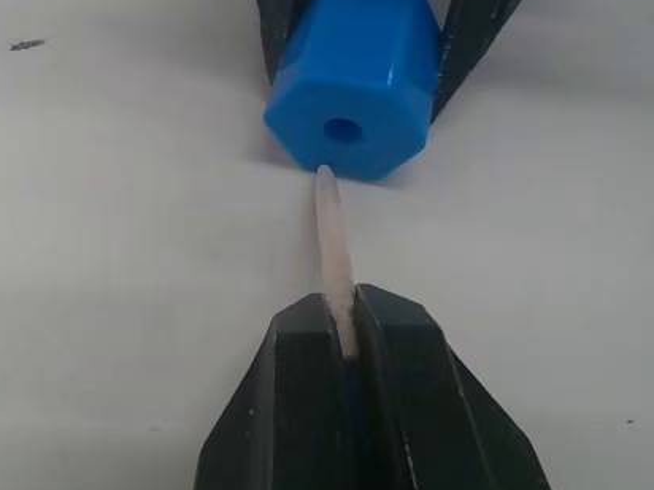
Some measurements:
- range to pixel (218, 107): 0.135 meters
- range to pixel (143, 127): 0.131 meters
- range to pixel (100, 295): 0.112 meters
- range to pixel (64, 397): 0.102 meters
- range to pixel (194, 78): 0.138 meters
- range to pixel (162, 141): 0.129 meters
